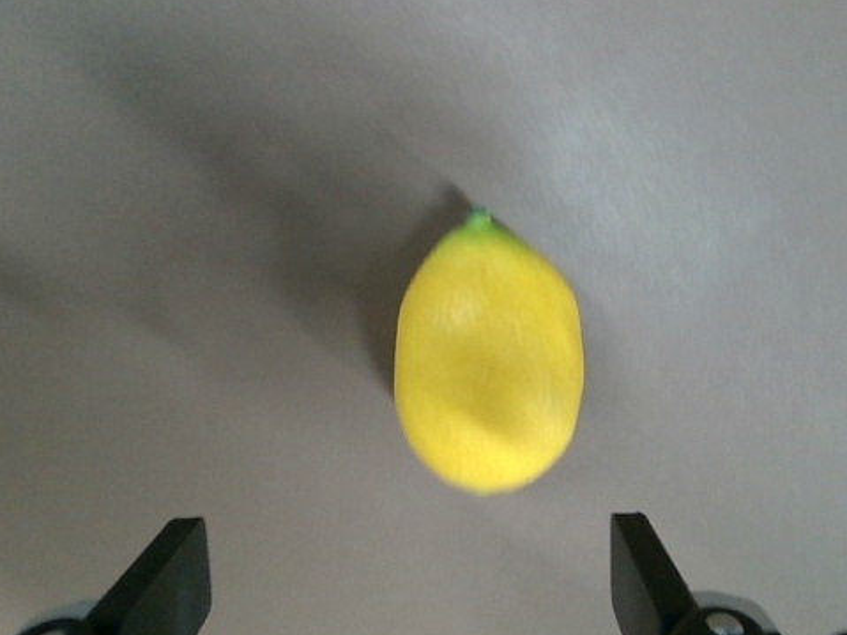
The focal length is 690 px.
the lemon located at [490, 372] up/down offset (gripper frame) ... 2.8 centimeters up
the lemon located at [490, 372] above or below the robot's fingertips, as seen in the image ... above
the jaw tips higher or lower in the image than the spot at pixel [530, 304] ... lower
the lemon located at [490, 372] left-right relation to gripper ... right
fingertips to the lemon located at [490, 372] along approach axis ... 3.5 centimeters
